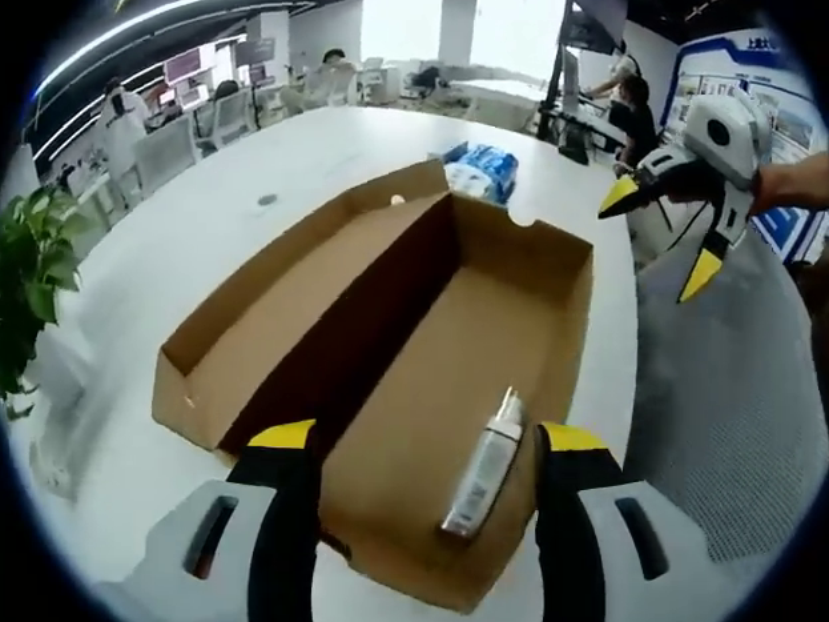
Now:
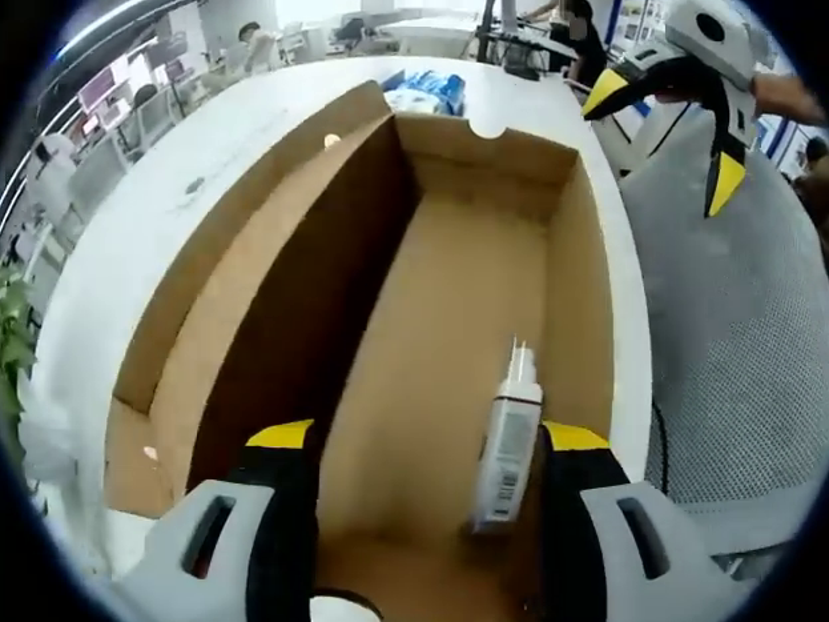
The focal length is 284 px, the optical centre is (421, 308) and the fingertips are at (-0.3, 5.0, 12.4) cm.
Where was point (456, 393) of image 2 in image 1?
[455, 420]
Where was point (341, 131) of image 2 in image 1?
[406, 195]
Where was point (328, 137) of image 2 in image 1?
[394, 197]
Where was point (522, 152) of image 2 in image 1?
[546, 241]
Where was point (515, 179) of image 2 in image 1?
[539, 262]
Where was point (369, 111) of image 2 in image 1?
[430, 185]
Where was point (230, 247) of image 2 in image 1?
[299, 262]
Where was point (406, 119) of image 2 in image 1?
[460, 199]
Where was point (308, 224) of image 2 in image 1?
[372, 271]
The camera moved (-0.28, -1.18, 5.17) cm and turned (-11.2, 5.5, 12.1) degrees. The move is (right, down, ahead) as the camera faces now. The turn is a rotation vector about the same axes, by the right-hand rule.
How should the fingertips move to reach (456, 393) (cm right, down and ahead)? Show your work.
In image 1: (455, 420)
Lens distortion: too large to triangulate
Estimated depth ≈ 17.5 cm
Right of the camera ≈ 2.3 cm
Down from the camera ≈ 5.4 cm
From the fingertips = (right, down, depth) − fingertips = (2.3, 5.4, 17.5) − (-0.3, 5.0, 12.4) = (2.6, 0.4, 5.1) cm
Would closing now pinch that exact spot? no
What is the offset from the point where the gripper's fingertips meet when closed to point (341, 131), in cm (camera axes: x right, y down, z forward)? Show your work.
In image 1: (406, 195)
Lens distortion: too large to triangulate
Estimated depth ≈ 21.6 cm
Right of the camera ≈ -7.4 cm
Down from the camera ≈ -16.3 cm
From the fingertips = (right, down, depth) − fingertips = (-7.4, -16.3, 21.6) − (-0.3, 5.0, 12.4) = (-7.1, -21.3, 9.2) cm
Would closing now pinch that exact spot? no
